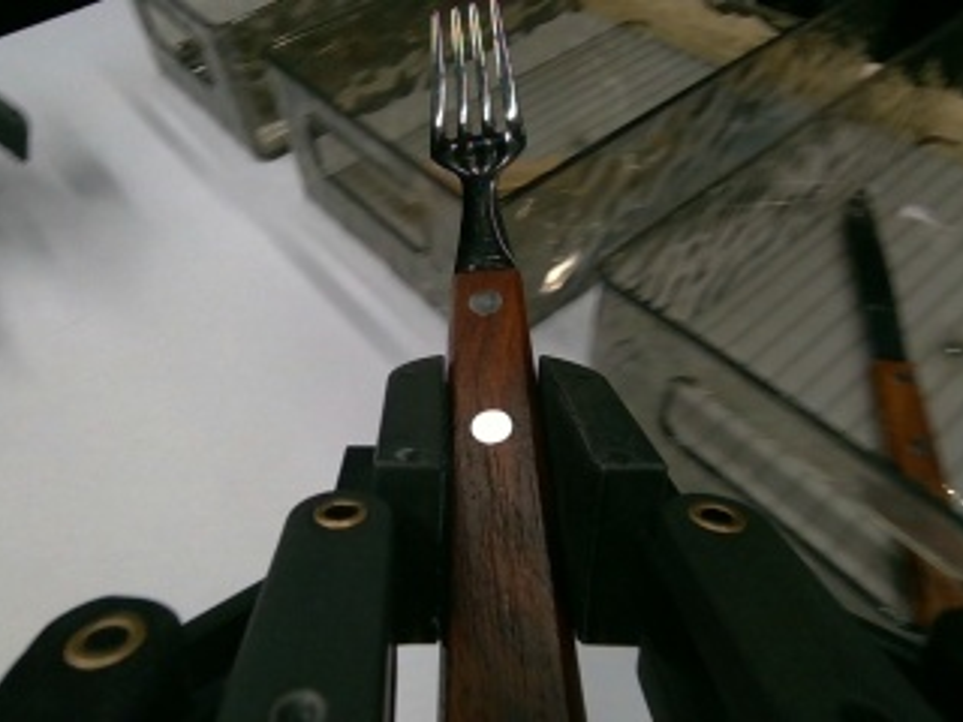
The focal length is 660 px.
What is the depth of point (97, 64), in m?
0.454
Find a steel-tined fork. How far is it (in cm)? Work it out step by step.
Position in the image: (473, 139)
Opposite edges: (431, 135), (525, 135)
Apparent size = 525 - 431 = 94 px
Real size: about 2.2 cm
Distance = focal length * real size / apparent size = 660 * 2.2 / 94 = 15.4 cm
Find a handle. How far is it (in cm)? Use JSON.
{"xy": [510, 669], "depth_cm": 6.0}
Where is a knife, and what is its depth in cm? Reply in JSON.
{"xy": [904, 437], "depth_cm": 21.5}
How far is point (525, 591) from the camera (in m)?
0.065
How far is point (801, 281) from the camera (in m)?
0.274
